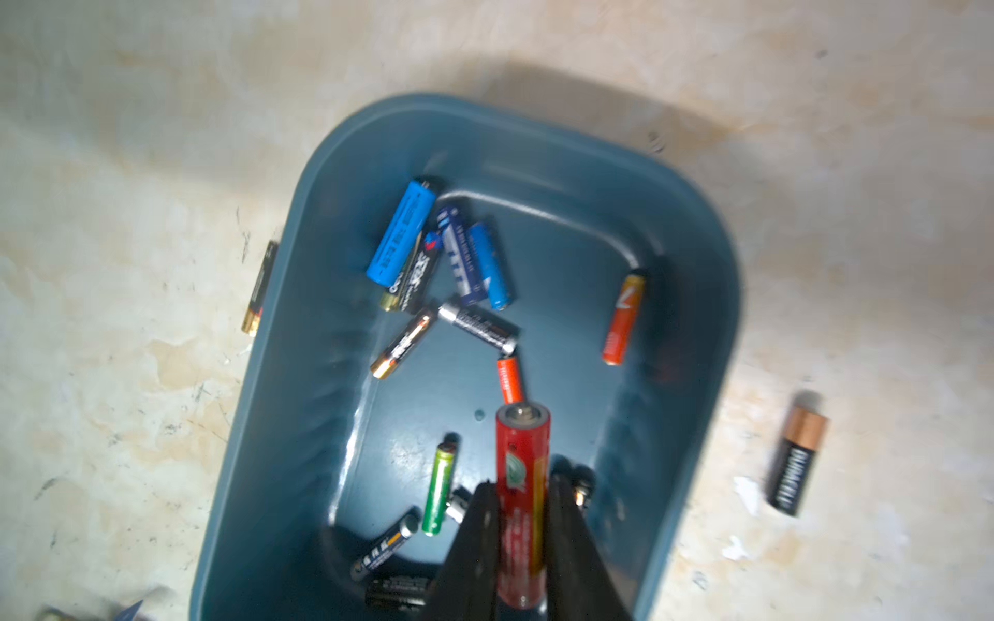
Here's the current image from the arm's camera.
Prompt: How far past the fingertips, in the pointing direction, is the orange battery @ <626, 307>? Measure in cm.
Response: 9.3

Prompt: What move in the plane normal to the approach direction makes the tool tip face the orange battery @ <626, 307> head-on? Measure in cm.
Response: right 5.5 and up 1.0

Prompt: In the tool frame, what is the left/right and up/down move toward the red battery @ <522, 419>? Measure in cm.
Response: left 0.1 and up 3.0

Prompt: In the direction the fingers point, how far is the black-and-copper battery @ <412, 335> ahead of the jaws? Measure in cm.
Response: 9.1

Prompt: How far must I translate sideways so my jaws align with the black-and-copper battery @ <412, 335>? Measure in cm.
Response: left 5.3

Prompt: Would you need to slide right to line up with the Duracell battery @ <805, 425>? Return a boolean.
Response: true

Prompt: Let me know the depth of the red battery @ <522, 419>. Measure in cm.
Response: 8.0

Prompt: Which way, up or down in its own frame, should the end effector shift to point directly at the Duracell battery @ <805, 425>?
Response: down

